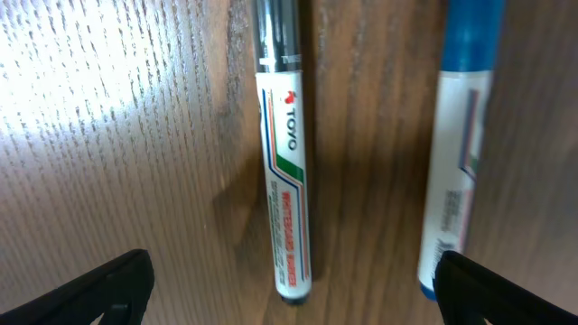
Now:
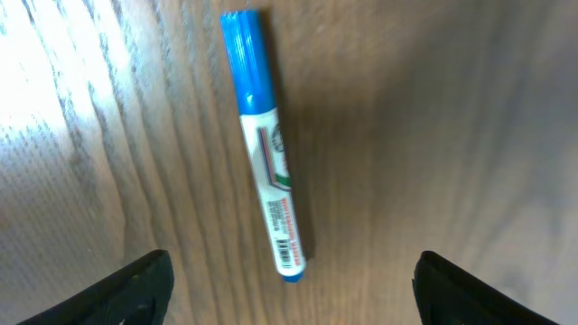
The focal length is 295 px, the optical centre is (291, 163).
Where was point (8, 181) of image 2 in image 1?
[147, 129]
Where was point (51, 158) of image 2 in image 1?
[199, 106]
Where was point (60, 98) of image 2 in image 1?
[233, 32]
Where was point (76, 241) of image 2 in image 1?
[196, 213]
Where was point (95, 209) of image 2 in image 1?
[228, 177]
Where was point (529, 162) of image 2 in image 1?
out of view
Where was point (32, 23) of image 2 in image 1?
out of view
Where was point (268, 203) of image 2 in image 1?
[449, 192]
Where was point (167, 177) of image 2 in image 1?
[322, 147]
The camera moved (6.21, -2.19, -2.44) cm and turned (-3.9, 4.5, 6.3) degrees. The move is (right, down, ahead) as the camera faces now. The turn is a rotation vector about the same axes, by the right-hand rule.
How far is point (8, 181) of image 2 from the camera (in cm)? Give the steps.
In image 1: (147, 129)
Lens distortion: small
Corrected for the turn = (147, 129) rotated by (3.9, -4.5, -6.3) degrees = (112, 125)
Disparity in x = 112 - 8 = 104 px
Pixels from centre = 112 - 291 = -179 px
Depth = (focal length * move right - pixels from centre * move ahead) / disparity = (295 * 6.21 - (-179) * (-2.44)) / 104 = (1831.95 - 436.76) / 104 = 1395.19 / 104 = 13.4 cm
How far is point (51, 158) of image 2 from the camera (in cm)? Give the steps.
In image 1: (199, 106)
Lens distortion: small
Corrected for the turn = (199, 106) rotated by (3.9, -4.5, -6.3) degrees = (164, 95)
Disparity in x = 164 - 51 = 113 px
Pixels from centre = 164 - 291 = -127 px
Depth = (focal length * move right - pixels from centre * move ahead) / disparity = (295 * 6.21 - (-127) * (-2.44)) / 113 = (1831.95 - 309.88) / 113 = 1522.07 / 113 = 13.5 cm
